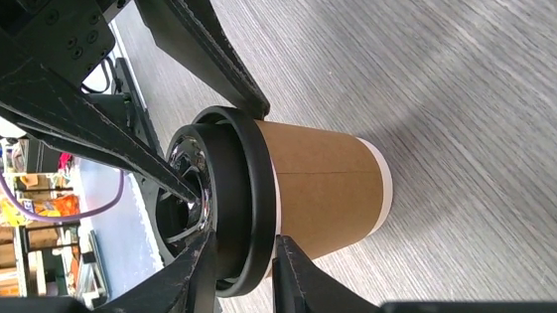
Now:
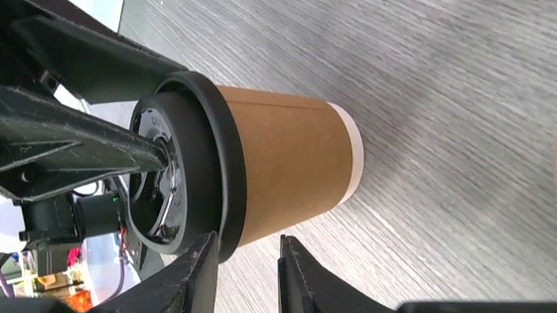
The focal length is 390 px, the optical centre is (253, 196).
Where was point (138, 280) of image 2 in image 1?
[138, 193]
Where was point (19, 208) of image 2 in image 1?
hidden
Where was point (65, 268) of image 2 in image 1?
[55, 170]
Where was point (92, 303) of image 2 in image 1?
[80, 209]
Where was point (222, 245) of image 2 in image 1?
moved
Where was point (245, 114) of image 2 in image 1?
moved
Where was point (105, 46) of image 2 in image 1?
moved
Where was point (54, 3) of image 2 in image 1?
out of view
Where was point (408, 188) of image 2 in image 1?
[525, 130]
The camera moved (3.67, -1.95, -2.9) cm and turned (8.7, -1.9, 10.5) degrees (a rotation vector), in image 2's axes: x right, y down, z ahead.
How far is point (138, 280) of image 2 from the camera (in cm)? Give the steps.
In image 1: (138, 193)
Lens distortion: small
With the camera's turn undone = (138, 193) rotated by (-8.7, 1.9, -10.5) degrees = (157, 272)
Disparity in x = 157 - 138 = 19 px
Pixels from centre = 157 - 253 = -96 px
Depth = (focal length * move right - pixels from centre * move ahead) / disparity = (390 * 3.67 - (-96) * (-2.9)) / 19 = (1431.3 - 278.4) / 19 = 1152.9 / 19 = 60.7 cm
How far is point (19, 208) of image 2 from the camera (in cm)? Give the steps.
In image 1: hidden, so can't triangulate
Estimated depth ≈ 49.9 cm
